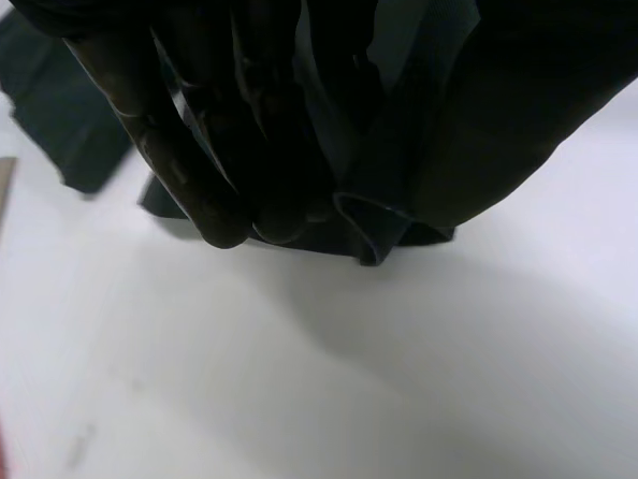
From where the picture was taken, the surface at x=0, y=277 is about 32.5 cm away.
Measured from the camera, the surface at x=568, y=148 is 21.4 cm away.
From the camera's viewpoint, the closer of the surface at x=173, y=429 and the surface at x=348, y=456 is the surface at x=348, y=456.
The picture puts the surface at x=494, y=294 at a depth of 20.1 cm.
The surface at x=115, y=478 lies at roughly 23.3 cm from the camera.
The range from the camera to the surface at x=259, y=459 is 21.0 cm.
distance from the surface at x=568, y=148 to the surface at x=173, y=429 is roughly 25.9 cm
